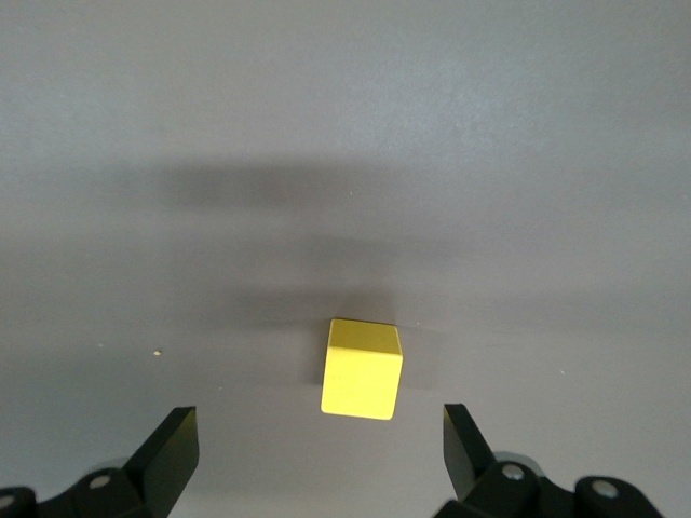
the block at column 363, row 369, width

I'd say 1.9 inches.

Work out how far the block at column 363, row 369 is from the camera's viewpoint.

Roughly 10.7 inches.

